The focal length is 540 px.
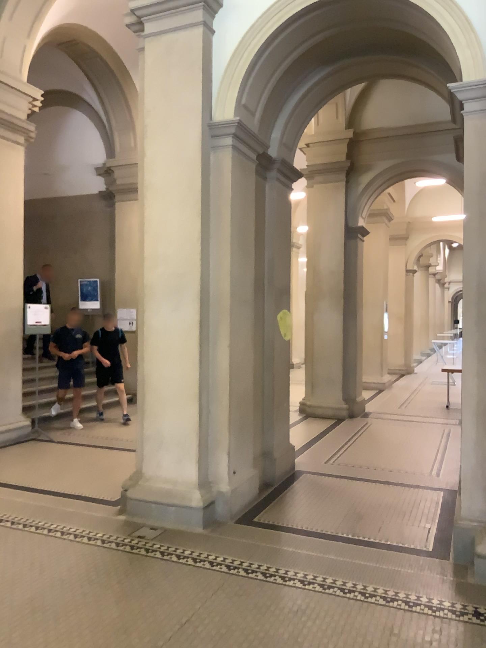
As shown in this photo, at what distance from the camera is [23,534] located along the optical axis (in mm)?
3998

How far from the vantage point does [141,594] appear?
3.13 m

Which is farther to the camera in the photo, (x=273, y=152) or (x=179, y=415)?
(x=273, y=152)

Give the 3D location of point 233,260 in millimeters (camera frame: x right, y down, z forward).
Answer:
(-79, -486, 4699)

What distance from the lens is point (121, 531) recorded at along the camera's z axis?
13.3 feet

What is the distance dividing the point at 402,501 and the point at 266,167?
3.16m

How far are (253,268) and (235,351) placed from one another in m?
0.76

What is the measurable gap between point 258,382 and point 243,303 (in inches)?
28.4

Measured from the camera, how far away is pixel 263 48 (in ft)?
14.1

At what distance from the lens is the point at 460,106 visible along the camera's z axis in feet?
12.2

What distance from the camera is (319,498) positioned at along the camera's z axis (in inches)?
188

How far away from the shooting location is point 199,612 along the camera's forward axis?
2.96 meters

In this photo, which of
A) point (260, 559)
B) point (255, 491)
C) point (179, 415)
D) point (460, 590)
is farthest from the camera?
point (255, 491)

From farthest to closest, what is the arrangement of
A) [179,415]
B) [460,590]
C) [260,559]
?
[179,415] > [260,559] > [460,590]

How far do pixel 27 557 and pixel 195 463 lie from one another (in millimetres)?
1356

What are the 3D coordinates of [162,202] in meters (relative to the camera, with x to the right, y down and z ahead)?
(-0.65, -0.93, 4.42)

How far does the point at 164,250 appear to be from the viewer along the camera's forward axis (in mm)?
4398

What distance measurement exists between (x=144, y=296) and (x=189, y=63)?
6.29 feet

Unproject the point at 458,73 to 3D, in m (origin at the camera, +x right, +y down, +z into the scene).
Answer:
(1.50, -1.69, 3.76)

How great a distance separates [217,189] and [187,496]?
98.5 inches

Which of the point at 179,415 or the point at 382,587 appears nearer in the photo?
the point at 382,587

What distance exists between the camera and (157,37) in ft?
14.7
